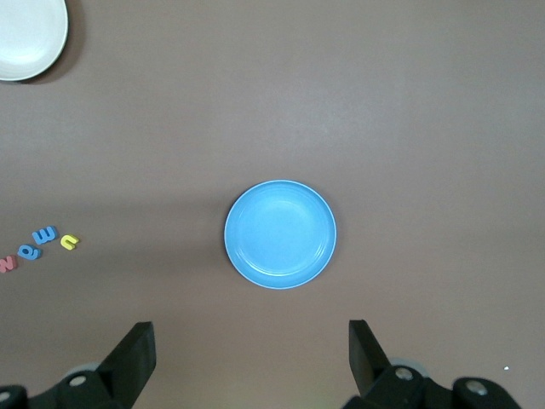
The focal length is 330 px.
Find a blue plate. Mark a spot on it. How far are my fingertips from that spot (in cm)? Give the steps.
Where the fingertips would meet: at (252, 325), depth ~ 16.4 cm
Blue plate: at (280, 234), depth ~ 59.8 cm
Forward = object depth - fingertip depth = 59.8 - 16.4 = 43.4 cm
Right of the fingertips ~ 2.2 cm
Down from the fingertips ~ -0.8 cm
Distance = sqrt(forward**2 + right**2 + down**2) = sqrt(43.4**2 + 2.2**2 + (-0.8)**2) = 43.5 cm
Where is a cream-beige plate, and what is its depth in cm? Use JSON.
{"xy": [26, 34], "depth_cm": 52.7}
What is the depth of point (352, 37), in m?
0.558
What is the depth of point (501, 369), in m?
0.669
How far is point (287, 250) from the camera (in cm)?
60.2
